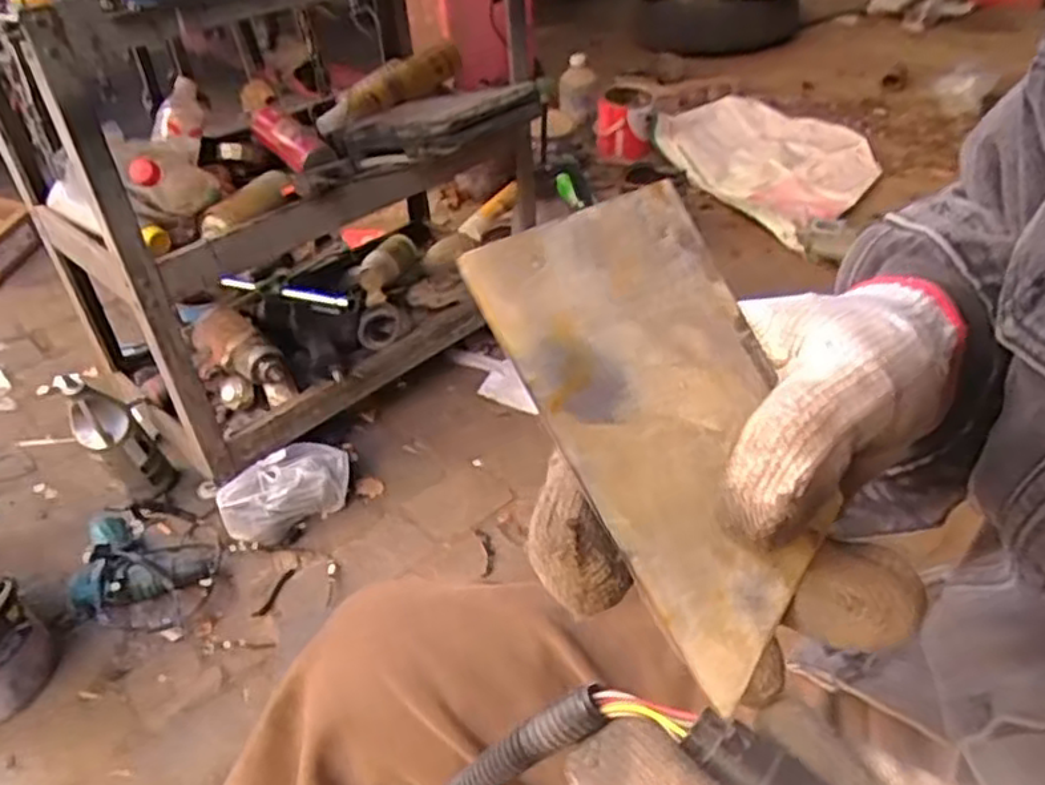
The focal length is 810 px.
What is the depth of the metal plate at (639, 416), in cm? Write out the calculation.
Opposite edges: (482, 245), (733, 711)
Real size: about 13.6 cm
Size in the image = sqrt((733 - 482)^2 + (711 - 245)^2) = 529 px
Depth = focal length * real size / size in the image = 810 * 13.6 / 529 = 20.8 cm
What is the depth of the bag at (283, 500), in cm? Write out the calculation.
Opposite edges: (224, 526), (349, 456)
Real size: about 20.9 cm
Size in the image = sqrt((349 - 224)^2 + (526 - 456)^2) = 143 px
Depth = focal length * real size / size in the image = 810 * 20.9 / 143 = 118.4 cm
